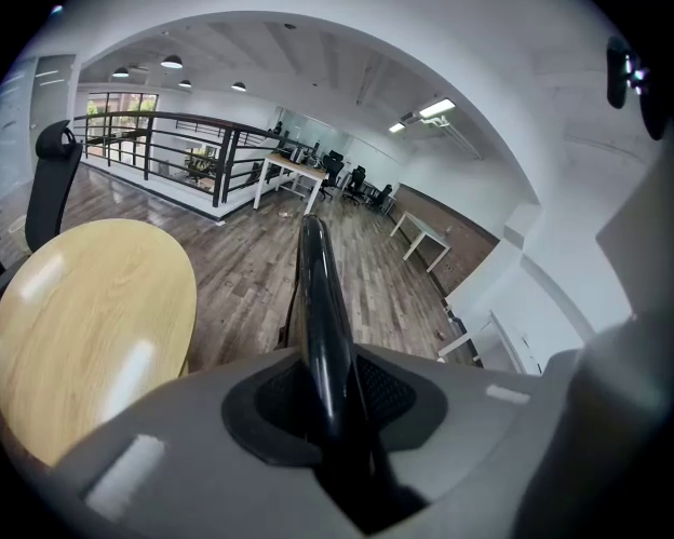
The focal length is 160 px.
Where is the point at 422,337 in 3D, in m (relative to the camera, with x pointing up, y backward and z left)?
(-0.778, -1.671, -0.979)

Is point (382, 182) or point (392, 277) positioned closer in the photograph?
point (392, 277)

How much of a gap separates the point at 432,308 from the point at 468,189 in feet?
9.07

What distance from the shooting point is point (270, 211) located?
2.19 m

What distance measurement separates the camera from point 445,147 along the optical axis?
3677mm

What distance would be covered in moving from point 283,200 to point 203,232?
1.70m

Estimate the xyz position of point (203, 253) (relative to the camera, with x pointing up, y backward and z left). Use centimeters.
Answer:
(13.3, -113.8, 112.5)

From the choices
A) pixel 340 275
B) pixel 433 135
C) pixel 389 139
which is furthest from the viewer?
pixel 389 139

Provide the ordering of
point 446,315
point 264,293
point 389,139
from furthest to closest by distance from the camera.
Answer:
point 389,139, point 446,315, point 264,293

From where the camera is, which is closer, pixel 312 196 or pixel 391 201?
pixel 312 196

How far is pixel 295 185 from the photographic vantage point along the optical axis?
3.12 meters

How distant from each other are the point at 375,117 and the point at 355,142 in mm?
1130

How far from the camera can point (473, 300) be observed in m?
2.09

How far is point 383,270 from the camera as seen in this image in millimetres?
2437

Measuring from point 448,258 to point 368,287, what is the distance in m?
2.22

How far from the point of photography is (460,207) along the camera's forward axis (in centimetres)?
293.2

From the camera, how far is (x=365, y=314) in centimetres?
154.1

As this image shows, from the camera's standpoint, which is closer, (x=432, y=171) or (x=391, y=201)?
(x=432, y=171)

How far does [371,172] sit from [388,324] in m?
5.68

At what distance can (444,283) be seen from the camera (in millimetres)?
2859

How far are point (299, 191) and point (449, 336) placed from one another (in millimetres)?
3902

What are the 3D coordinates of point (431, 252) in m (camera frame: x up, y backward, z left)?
(0.393, -3.482, -2.193)

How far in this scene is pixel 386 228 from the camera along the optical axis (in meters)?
4.57
